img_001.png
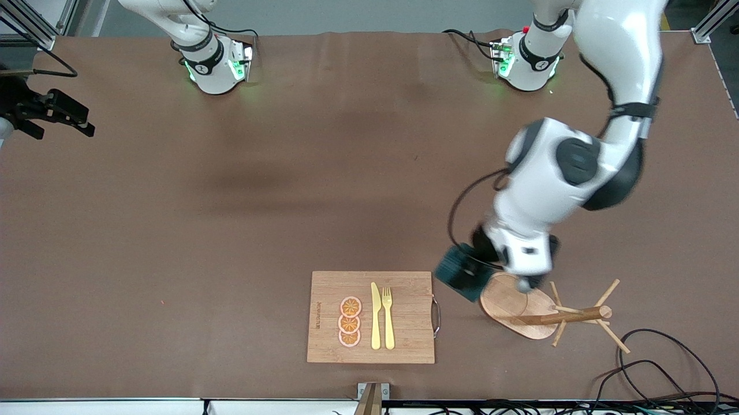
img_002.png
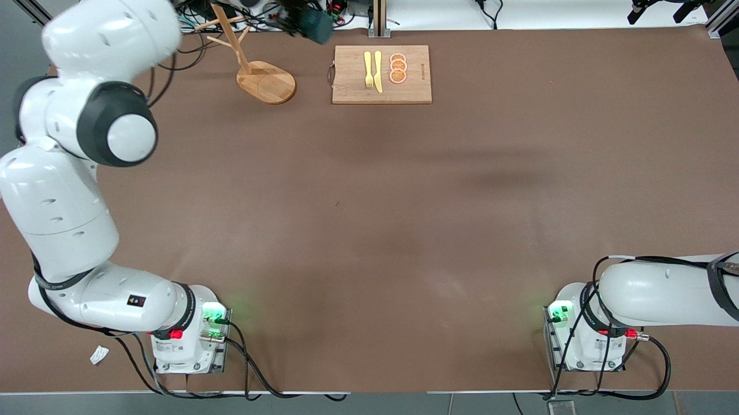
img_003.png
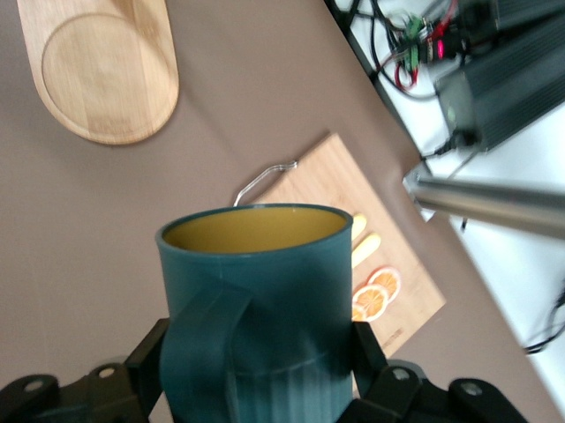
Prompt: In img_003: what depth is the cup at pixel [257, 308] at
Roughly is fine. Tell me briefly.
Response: Maybe 0.11 metres.

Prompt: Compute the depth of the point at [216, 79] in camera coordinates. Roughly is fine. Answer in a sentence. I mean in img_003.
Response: The point at [216, 79] sits about 0.39 metres away.

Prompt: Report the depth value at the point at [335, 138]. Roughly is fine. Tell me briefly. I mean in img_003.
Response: Roughly 0.43 metres from the viewpoint.

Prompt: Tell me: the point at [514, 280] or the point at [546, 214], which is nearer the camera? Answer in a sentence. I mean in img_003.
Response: That's the point at [546, 214].

